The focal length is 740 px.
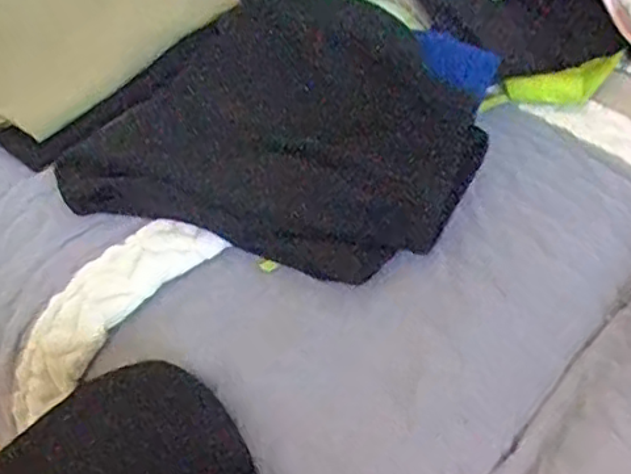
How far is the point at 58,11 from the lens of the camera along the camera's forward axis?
66.9cm

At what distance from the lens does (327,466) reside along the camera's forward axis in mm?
402

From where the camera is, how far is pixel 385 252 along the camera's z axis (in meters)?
0.463

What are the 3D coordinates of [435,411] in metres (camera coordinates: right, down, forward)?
(0.068, 0.099, 0.417)

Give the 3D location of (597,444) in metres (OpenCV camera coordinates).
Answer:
(0.145, 0.107, 0.381)

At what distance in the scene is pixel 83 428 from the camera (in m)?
0.361

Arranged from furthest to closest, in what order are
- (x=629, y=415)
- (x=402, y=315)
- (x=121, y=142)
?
(x=121, y=142) → (x=402, y=315) → (x=629, y=415)

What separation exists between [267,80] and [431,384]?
0.228 meters

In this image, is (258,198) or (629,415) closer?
(629,415)

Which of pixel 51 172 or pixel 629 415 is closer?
pixel 629 415

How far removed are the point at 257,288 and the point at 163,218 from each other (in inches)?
2.97

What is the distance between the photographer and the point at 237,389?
41.4 centimetres

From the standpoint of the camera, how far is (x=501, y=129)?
504 millimetres

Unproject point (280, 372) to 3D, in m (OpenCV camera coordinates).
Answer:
(-0.020, 0.078, 0.422)

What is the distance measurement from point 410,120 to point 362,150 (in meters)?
0.040

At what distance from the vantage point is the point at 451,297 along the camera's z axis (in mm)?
447

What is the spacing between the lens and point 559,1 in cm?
59.4

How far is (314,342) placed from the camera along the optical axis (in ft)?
1.427

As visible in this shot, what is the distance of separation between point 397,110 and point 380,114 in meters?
0.012

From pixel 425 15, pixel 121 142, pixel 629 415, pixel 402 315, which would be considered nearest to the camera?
pixel 629 415

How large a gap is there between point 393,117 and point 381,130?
0.012 m

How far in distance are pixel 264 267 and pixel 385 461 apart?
0.138 m
